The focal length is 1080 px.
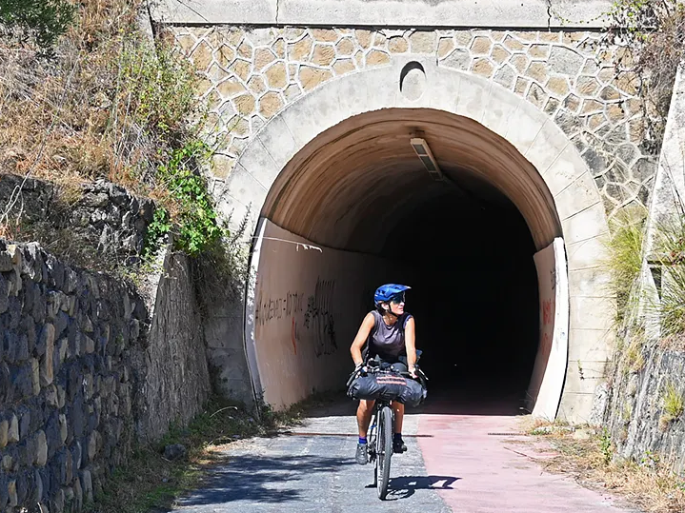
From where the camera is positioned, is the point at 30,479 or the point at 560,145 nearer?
the point at 30,479

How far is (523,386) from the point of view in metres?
20.5

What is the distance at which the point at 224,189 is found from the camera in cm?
1270

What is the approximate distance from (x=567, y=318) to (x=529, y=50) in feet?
10.2

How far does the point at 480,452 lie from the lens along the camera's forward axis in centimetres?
1082

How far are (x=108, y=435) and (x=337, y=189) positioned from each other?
857 centimetres

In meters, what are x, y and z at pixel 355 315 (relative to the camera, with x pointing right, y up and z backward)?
(0.24, -1.09, -20.16)

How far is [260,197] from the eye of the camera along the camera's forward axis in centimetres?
1266

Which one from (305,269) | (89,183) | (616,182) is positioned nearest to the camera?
(89,183)

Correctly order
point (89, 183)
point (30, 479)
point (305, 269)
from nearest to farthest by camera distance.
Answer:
point (30, 479)
point (89, 183)
point (305, 269)

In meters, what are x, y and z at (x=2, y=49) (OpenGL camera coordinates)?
(-3.77, 2.30, -11.81)

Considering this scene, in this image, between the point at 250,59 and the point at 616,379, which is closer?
the point at 616,379

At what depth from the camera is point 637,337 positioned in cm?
1061

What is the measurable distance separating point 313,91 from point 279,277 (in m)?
2.61

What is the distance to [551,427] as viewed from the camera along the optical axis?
40.1 ft

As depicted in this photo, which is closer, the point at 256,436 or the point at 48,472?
the point at 48,472

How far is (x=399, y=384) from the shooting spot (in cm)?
813

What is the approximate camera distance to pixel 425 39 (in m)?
12.8

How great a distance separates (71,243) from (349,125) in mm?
4817

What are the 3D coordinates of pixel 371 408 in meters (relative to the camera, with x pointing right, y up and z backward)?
(0.23, -1.22, -8.72)

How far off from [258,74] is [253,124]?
589mm

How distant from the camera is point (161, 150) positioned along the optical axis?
12.2 metres

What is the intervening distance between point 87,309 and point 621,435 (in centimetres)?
528
